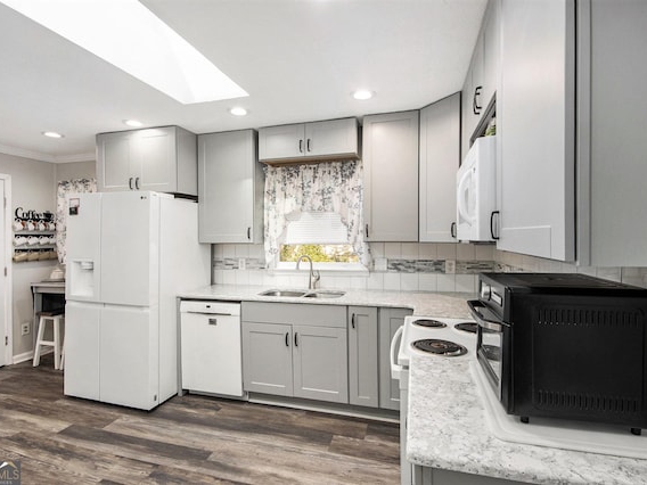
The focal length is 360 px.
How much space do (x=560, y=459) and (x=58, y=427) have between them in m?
3.01

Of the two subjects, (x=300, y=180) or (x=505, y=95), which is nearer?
(x=505, y=95)

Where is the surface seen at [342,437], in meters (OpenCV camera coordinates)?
(0.12, 1.29, 2.38)

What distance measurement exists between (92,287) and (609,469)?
10.8 feet

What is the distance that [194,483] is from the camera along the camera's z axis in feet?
6.27

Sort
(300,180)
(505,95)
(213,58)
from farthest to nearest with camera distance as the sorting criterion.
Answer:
(300,180) → (213,58) → (505,95)

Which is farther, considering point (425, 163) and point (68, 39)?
point (425, 163)

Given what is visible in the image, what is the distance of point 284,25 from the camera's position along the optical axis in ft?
5.35

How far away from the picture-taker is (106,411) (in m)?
2.71

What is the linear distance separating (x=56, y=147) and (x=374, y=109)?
335 centimetres

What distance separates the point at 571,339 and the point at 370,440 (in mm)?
1830

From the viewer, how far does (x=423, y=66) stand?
205 cm

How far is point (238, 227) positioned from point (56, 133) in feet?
6.15

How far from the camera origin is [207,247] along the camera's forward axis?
3.48 metres

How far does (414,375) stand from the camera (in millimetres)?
1275

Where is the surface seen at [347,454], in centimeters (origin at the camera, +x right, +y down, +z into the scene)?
(15, 129, 219)

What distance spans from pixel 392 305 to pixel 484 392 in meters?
1.42

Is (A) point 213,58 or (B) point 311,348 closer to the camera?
(A) point 213,58

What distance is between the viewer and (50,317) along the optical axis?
144 inches

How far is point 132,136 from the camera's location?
10.3 ft

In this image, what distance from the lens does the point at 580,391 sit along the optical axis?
2.93 feet

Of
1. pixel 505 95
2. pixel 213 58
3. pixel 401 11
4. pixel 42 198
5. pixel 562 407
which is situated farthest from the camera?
pixel 42 198

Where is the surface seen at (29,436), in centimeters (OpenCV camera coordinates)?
(-197, 130, 234)
